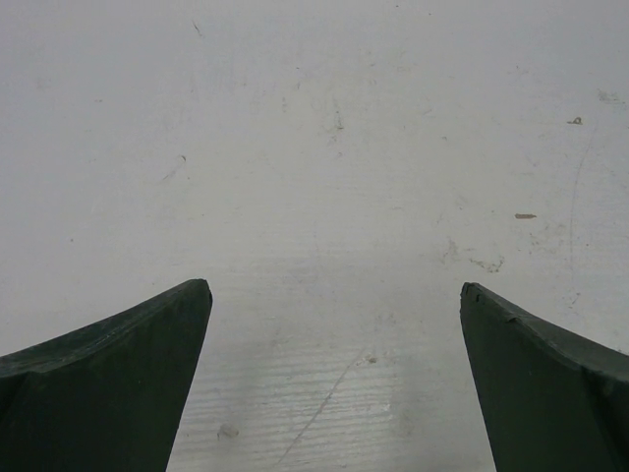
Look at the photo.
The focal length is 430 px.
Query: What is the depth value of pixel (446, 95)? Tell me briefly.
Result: The depth is 11.2 inches.
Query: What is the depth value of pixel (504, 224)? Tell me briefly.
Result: The depth is 9.3 inches.
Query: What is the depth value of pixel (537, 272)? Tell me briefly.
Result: The depth is 8.7 inches.
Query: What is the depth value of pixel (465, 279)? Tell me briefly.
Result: The depth is 8.7 inches.
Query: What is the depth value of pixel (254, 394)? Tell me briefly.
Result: The depth is 7.7 inches.
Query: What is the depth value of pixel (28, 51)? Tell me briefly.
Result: The depth is 11.9 inches.
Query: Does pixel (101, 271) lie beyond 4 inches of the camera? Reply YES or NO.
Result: YES
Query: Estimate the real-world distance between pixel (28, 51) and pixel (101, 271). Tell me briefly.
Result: About 7.2 inches apart.
